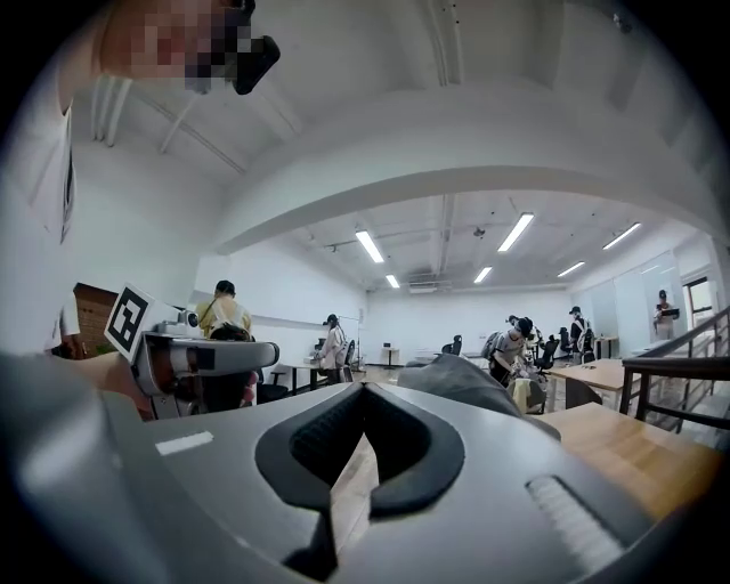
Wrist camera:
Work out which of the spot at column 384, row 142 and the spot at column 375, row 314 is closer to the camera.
The spot at column 384, row 142
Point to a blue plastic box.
Not visible
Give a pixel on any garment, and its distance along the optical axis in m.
column 455, row 379, 0.3 meters
